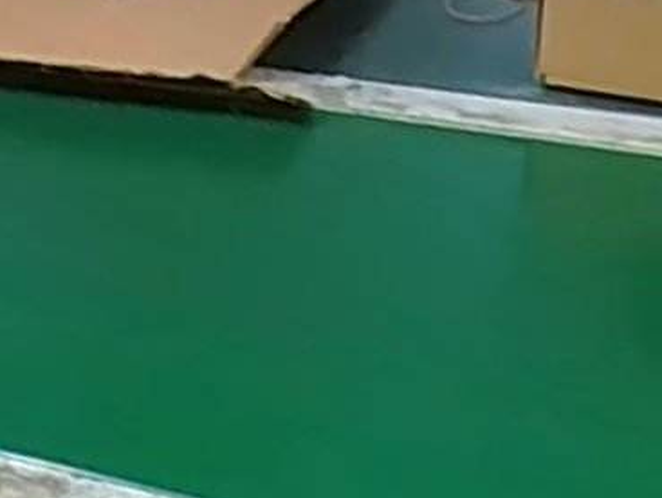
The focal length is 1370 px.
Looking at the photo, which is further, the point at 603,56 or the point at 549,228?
the point at 549,228

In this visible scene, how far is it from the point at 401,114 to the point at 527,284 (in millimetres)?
175

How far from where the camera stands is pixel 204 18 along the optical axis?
1072 millimetres

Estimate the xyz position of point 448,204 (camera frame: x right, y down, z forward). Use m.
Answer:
(0.085, -0.032, 1.001)

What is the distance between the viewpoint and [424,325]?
1.021 m

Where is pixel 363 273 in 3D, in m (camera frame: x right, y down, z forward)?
(0.024, 0.018, 1.015)

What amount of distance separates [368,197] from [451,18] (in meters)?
0.170

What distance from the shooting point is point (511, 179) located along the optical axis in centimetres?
99.7

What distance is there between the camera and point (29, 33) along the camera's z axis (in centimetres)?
105.1

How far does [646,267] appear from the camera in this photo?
101.3cm

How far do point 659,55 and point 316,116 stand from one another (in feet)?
0.755

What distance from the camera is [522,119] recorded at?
91.4 cm

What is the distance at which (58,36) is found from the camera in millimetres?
1043

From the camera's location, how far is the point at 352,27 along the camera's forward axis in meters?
1.038

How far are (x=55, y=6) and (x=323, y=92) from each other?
272 millimetres

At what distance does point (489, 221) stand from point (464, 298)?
0.199 ft

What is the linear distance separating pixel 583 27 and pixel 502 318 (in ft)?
0.750

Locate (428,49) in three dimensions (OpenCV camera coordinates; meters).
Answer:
(0.072, -0.148, 1.027)

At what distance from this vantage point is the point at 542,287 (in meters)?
1.017
